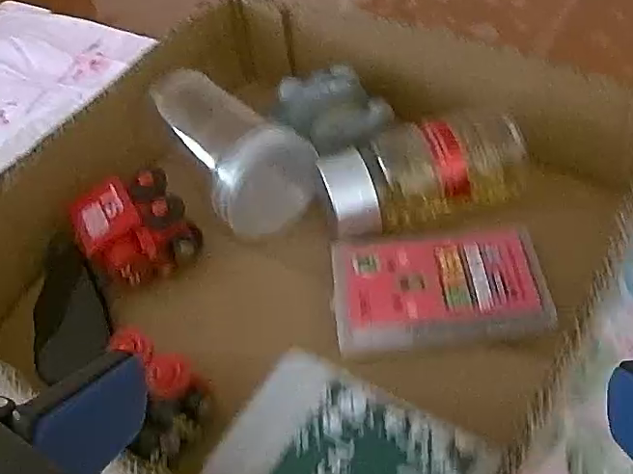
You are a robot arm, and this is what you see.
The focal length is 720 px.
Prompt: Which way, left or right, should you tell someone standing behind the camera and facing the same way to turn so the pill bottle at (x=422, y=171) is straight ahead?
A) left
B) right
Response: B)

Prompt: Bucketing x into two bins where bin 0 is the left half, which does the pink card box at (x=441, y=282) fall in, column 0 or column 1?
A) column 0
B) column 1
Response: B)

